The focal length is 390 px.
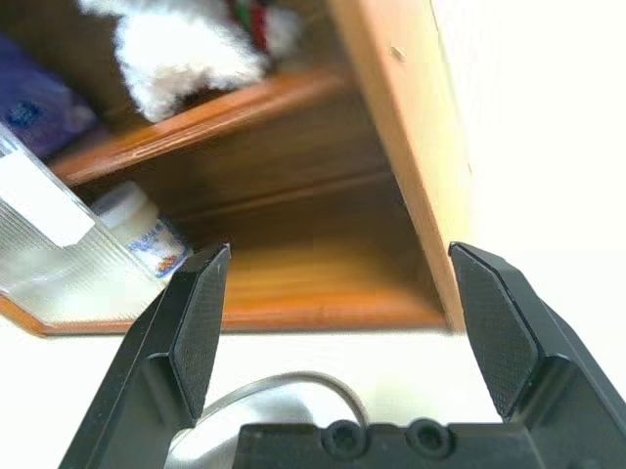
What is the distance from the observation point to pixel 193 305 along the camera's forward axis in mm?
81

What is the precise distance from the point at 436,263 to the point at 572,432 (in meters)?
0.168

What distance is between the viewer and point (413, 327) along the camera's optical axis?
26.4 cm

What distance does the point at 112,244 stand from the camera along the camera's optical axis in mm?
316

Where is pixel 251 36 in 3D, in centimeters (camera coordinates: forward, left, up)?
(21.1, 3.1, 10.9)

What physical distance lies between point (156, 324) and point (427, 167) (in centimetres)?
16.1

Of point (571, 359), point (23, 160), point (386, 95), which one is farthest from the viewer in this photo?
point (23, 160)

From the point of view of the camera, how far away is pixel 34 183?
0.813 ft

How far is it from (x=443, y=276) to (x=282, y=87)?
14.5cm

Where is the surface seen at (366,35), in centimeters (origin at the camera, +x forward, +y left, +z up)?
(14.5, -2.2, 7.5)

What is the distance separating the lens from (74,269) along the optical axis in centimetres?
34.8

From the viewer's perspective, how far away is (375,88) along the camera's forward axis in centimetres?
15.9

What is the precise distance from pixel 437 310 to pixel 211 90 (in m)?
0.199

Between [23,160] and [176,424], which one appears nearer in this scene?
[176,424]

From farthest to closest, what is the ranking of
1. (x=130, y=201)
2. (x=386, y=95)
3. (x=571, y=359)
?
(x=130, y=201) > (x=386, y=95) > (x=571, y=359)

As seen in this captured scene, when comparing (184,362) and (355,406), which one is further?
(355,406)

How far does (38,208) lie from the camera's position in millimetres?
265

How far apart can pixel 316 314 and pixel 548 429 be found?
0.775 feet

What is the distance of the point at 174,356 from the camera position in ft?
0.230

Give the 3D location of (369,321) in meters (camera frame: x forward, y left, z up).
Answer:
(0.279, -0.044, -0.064)

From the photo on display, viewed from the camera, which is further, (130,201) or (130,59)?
(130,201)

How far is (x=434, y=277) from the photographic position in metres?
0.240

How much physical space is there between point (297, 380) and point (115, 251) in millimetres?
194
